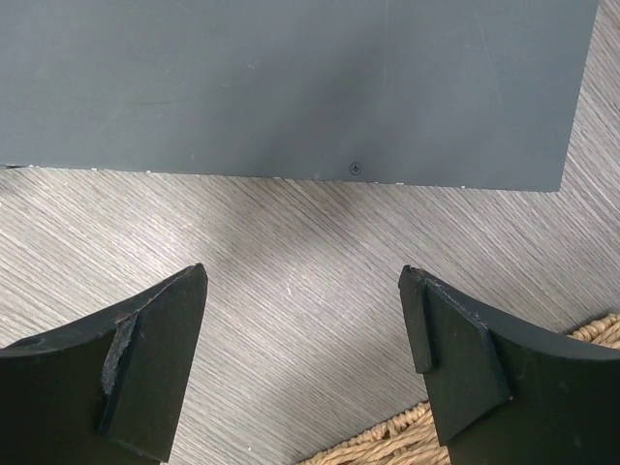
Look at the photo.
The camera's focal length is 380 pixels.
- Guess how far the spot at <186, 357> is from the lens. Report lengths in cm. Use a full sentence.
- The image puts the spot at <186, 357> at a depth of 12.7 cm.
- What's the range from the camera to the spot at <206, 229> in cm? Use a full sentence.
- Along the camera's viewing axis, the spot at <206, 229> is 21.0 cm out.
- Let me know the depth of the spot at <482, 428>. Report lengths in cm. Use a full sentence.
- The camera is separated from the spot at <482, 428> by 8.5 cm.
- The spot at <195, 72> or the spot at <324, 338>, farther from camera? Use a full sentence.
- Between the spot at <195, 72> and the spot at <324, 338>, the object deeper in the scene is the spot at <324, 338>.
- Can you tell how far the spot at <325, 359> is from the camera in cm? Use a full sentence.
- The camera sees the spot at <325, 359> at a depth of 23.7 cm.
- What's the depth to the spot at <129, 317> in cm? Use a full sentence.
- The distance from the camera to the spot at <129, 317> is 9.2 cm.
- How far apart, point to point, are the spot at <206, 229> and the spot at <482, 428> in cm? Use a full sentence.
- distance from the spot at <206, 229> to the spot at <482, 428> is roughly 16.4 cm
